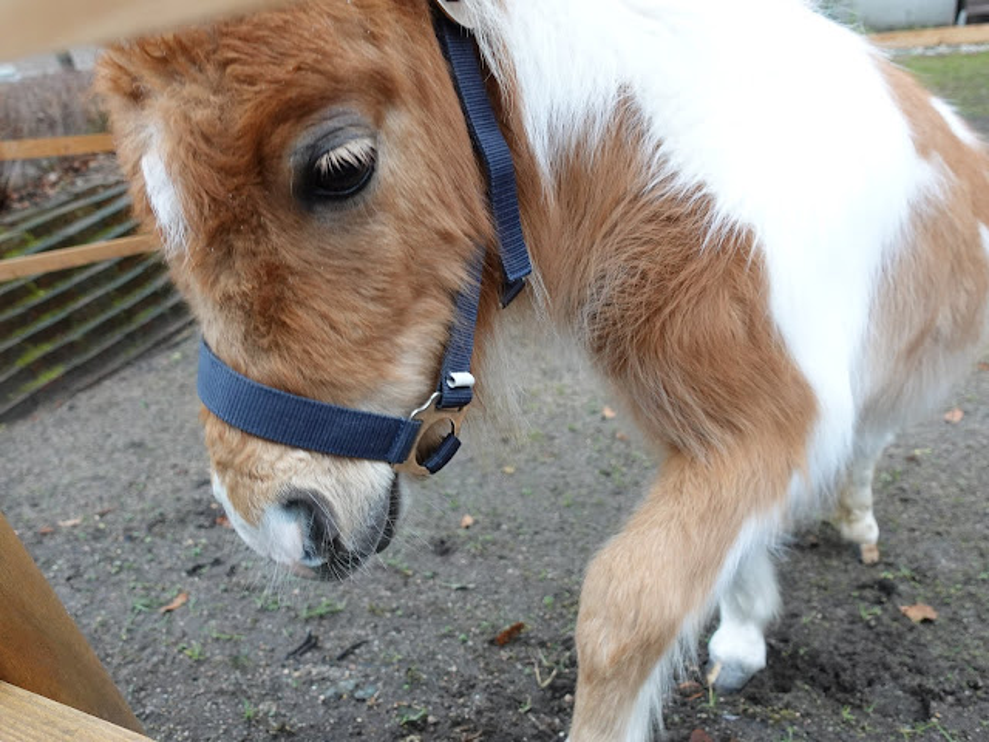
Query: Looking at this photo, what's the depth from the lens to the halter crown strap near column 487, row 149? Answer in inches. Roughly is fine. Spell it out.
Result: Twenty-six inches.
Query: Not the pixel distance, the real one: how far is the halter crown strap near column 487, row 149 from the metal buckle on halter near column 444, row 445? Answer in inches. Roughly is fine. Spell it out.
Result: Seven inches.
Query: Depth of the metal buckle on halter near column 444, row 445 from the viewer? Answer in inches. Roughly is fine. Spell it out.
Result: Twenty-eight inches.
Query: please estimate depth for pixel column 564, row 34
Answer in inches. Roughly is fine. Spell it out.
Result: Twenty-seven inches.
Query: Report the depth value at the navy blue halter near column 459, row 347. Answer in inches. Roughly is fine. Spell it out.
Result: Twenty-seven inches.
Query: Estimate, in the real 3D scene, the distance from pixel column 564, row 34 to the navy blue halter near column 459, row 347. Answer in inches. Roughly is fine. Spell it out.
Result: Eight inches.
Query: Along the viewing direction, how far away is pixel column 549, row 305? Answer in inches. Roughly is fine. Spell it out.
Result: Thirty inches.
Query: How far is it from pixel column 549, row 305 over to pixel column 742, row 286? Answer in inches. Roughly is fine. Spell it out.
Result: Five inches.
